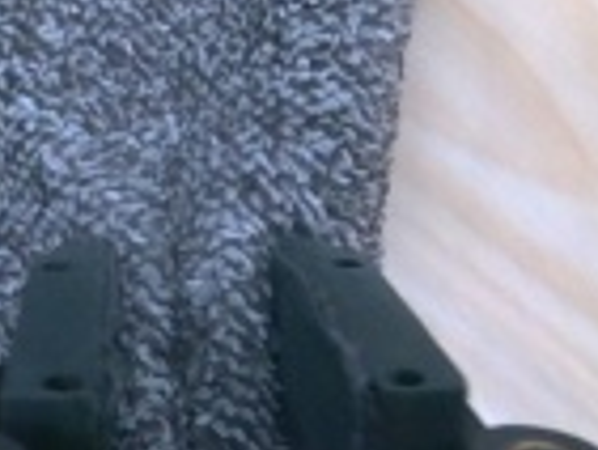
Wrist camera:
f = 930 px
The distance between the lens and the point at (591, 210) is 139 mm.
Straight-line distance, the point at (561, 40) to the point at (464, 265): 41 mm.
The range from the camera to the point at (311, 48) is 107 mm.
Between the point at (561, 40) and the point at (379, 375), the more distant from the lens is the point at (561, 40).
